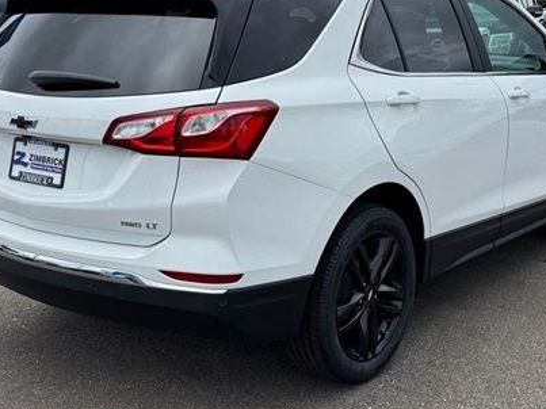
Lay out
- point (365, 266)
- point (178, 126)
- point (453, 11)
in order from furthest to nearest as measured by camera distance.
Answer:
point (453, 11) > point (365, 266) > point (178, 126)

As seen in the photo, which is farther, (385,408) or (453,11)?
(453,11)

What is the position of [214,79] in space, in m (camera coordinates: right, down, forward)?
(-0.21, -0.45, 3.06)

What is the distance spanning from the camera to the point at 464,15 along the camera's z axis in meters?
4.39

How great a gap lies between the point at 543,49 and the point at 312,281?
2.51m

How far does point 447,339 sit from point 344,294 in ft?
2.85

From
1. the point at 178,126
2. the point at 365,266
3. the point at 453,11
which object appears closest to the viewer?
the point at 178,126

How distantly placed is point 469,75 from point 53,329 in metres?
2.43

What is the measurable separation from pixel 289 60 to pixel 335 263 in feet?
2.65

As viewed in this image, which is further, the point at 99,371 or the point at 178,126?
the point at 99,371

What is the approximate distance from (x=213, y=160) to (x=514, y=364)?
1783mm

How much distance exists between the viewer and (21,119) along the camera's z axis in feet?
11.0

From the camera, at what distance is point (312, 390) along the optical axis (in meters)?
3.66

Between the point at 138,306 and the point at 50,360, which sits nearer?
the point at 138,306

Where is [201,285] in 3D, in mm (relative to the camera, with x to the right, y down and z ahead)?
(-252, 282, 3034)

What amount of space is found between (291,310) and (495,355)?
1244mm

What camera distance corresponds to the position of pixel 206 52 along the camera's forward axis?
311 cm

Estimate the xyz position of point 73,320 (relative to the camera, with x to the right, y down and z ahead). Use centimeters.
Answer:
(-101, 59, 441)

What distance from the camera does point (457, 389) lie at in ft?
12.0

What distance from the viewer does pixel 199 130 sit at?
298 centimetres

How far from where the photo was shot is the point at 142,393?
12.0 feet

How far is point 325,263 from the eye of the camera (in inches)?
132

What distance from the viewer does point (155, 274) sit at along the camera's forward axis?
10.1 ft
